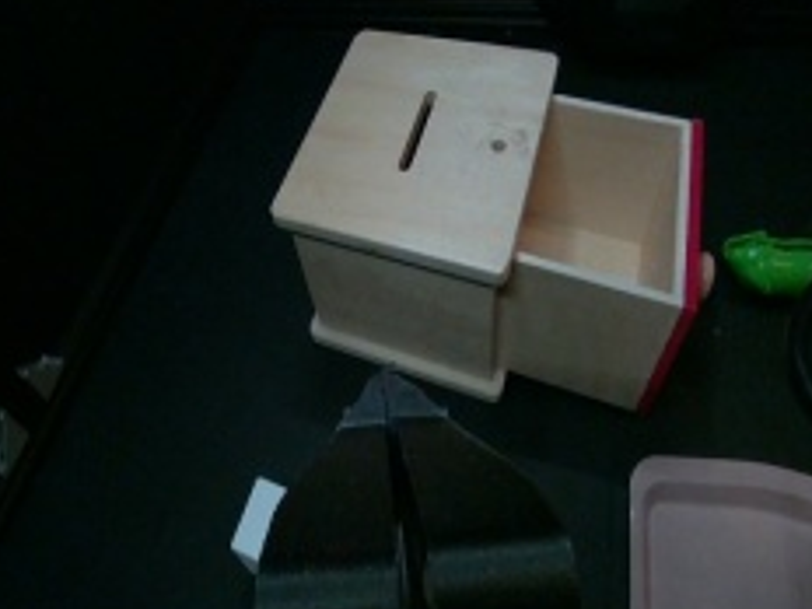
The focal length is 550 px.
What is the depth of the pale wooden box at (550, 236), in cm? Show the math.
Real size ≈ 24.4 cm
Edges: (298, 153), (699, 286)
Apparent size = sqrt((699 - 298)^2 + (286 - 153)^2) = 422 px
Depth = focal length * real size / apparent size = 550 * 24.4 / 422 = 31.8 cm
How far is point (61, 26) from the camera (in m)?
0.428
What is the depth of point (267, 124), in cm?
57.7
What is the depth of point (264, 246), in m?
0.498
